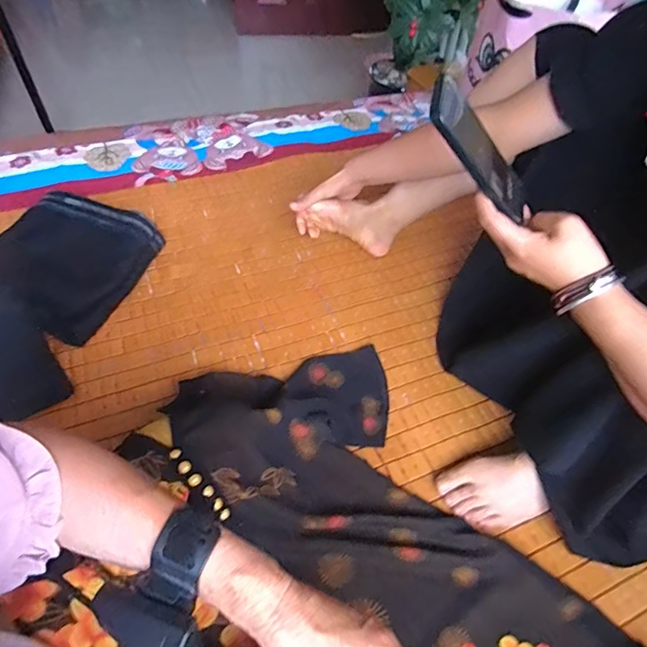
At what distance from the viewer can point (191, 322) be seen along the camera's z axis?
0.794m

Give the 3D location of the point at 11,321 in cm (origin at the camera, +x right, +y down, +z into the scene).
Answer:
(-47.1, -0.3, 69.9)

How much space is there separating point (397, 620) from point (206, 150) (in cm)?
101.4

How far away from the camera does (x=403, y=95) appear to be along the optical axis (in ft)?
4.359

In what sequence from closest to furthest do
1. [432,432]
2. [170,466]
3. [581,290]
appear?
[581,290] < [170,466] < [432,432]

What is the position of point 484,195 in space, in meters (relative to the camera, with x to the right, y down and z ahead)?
(0.157, -0.125, 0.451)

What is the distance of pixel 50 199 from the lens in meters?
0.861

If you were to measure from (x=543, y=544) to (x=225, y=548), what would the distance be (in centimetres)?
49.1

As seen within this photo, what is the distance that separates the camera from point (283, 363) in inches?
29.67

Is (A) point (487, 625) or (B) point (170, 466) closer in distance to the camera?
(B) point (170, 466)

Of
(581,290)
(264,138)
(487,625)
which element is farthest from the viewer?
(264,138)

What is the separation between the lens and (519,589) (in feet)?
1.824

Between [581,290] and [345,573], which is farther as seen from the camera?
[345,573]

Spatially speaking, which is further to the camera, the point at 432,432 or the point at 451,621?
the point at 432,432

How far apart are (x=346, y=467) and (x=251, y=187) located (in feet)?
2.199

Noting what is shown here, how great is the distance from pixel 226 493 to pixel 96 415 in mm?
278

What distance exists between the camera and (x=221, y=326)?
31.19 inches

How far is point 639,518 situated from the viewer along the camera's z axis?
21.57 inches

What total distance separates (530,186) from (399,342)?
1.030 ft

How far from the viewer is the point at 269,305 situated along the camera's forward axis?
83.0cm

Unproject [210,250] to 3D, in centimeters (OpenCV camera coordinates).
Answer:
(-22.2, -14.3, 91.2)

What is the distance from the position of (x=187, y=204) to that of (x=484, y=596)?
2.847 feet

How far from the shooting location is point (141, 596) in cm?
30.4
